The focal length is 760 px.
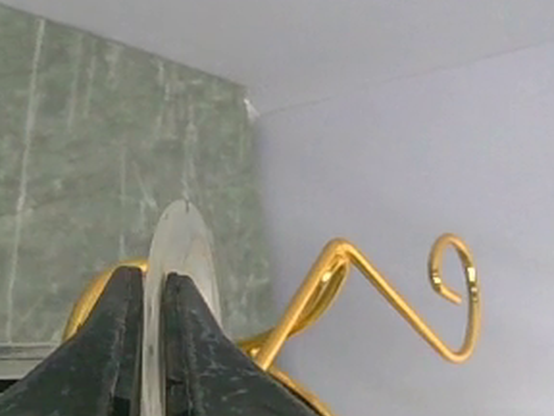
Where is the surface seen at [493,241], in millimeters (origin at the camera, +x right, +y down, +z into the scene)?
(209, 33, 782)

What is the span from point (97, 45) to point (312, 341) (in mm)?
417

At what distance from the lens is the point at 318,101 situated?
86.9cm

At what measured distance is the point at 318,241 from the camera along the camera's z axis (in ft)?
2.826

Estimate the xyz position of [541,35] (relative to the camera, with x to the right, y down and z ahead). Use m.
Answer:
(0.246, -0.163, 0.749)

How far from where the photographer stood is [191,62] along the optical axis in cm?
74.5

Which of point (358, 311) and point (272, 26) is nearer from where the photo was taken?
point (272, 26)

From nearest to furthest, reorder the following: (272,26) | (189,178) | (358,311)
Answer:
1. (272,26)
2. (189,178)
3. (358,311)

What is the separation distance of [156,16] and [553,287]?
1.477 feet

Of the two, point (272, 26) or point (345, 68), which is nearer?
point (272, 26)

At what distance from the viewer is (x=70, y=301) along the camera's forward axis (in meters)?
0.549

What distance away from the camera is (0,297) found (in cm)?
48.8

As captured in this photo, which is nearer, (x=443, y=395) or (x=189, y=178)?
(x=189, y=178)

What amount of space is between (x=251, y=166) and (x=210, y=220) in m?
0.118

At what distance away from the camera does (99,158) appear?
0.606 metres

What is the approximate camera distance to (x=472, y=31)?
720 millimetres

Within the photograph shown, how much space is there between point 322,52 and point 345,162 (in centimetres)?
15.1

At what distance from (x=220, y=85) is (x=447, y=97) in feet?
0.770

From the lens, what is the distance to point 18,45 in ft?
1.777

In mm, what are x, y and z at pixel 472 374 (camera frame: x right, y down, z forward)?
(190, 165, 786)

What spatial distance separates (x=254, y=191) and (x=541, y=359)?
0.327m

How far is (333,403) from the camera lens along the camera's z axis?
33.37 inches

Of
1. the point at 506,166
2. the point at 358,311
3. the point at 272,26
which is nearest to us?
the point at 272,26
